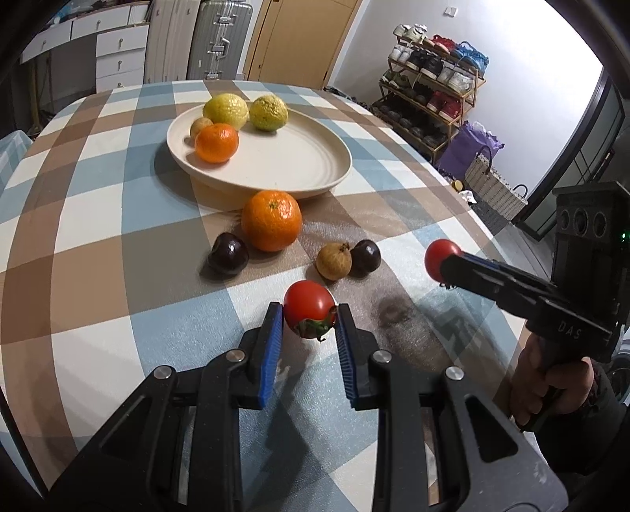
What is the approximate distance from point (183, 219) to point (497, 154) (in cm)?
187.1

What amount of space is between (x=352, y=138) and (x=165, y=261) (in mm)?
337

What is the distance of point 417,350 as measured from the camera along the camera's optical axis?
0.158 m

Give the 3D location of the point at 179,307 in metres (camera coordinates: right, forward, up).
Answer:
(-0.077, 0.127, -0.036)

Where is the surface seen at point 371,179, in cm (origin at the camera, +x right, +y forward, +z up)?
(7.9, 29.2, 8.6)

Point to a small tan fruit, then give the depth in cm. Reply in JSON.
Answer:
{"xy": [334, 261], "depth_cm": 16.0}

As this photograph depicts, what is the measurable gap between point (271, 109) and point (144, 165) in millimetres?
155

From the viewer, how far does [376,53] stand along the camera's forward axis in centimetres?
169.3

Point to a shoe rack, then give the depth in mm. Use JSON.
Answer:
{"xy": [429, 91], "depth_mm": 1276}

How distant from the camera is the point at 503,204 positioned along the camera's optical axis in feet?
2.785

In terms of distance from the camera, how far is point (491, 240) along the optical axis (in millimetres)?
325

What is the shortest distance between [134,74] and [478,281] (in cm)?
182.4

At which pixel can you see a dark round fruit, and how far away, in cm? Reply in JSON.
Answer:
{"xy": [366, 257], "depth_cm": 17.6}

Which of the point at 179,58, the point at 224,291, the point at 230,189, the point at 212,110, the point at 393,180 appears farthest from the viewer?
the point at 179,58

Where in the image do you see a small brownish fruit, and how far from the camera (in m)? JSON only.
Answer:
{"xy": [200, 127], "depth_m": 0.206}

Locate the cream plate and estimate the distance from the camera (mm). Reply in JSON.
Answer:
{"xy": [299, 158], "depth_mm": 263}

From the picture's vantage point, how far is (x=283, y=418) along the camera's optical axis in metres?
0.107

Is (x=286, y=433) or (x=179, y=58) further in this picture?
(x=179, y=58)

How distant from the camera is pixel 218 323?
130 millimetres

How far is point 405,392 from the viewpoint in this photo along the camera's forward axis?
60 millimetres

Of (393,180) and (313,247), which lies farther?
(393,180)

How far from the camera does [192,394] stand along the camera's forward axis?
6.2 cm

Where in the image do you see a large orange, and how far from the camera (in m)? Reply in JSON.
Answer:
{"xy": [272, 225], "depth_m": 0.149}
